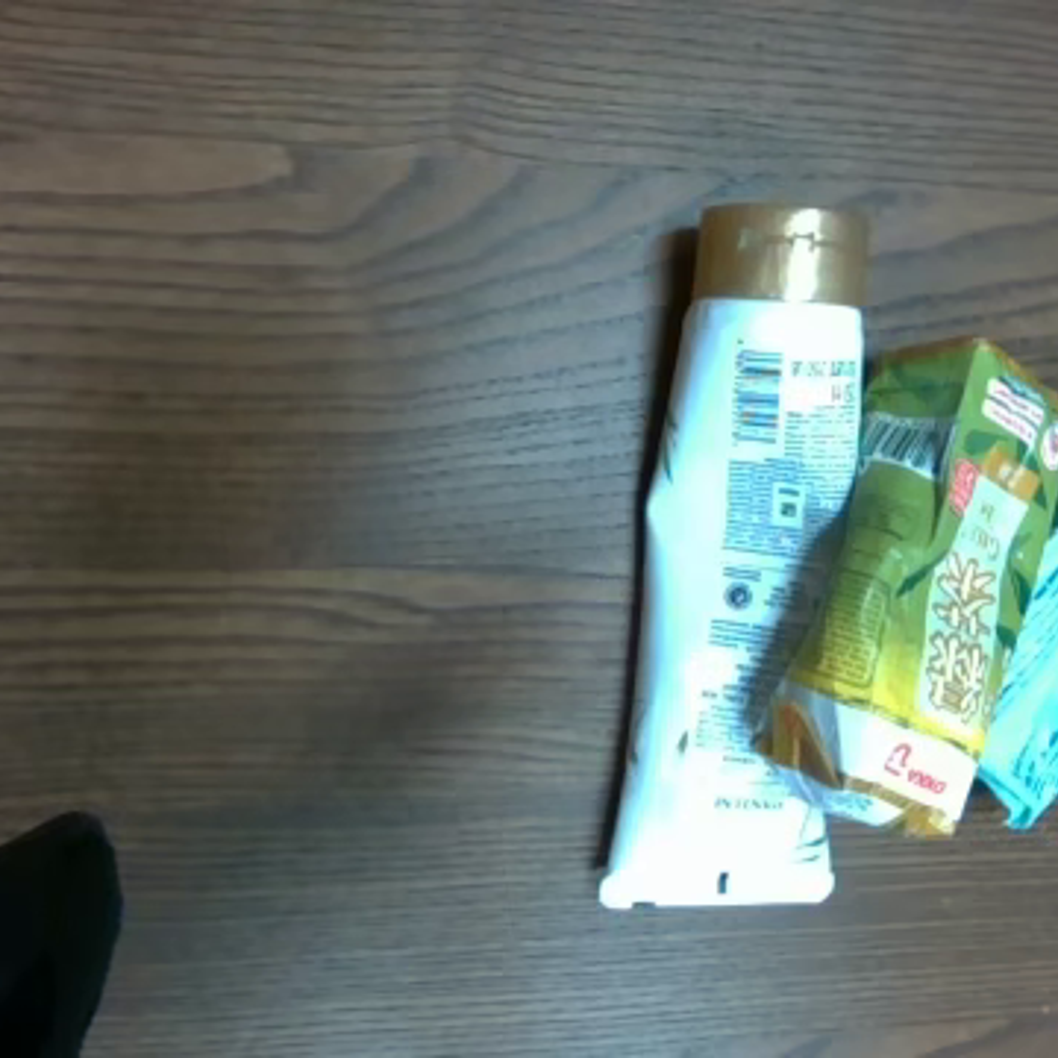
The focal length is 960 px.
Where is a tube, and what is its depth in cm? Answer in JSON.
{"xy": [718, 841], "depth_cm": 28.6}
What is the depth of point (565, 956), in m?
0.304
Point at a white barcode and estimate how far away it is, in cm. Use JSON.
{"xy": [906, 442], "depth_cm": 26.2}
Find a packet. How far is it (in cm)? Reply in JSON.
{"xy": [894, 677], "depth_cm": 24.4}
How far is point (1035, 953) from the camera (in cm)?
33.2
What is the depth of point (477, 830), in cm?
29.6
